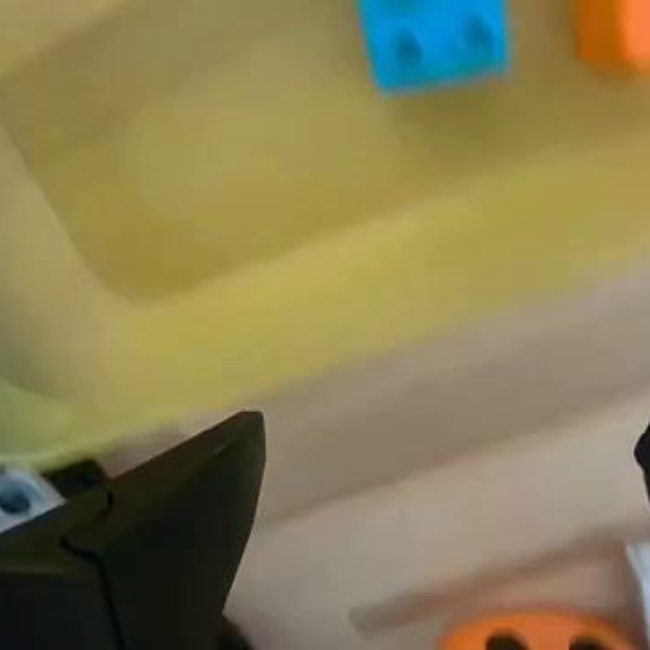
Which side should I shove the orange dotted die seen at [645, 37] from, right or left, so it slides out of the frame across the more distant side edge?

Right.

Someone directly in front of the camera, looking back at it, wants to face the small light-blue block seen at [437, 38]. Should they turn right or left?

Left.

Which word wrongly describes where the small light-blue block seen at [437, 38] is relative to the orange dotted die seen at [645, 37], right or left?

Right.

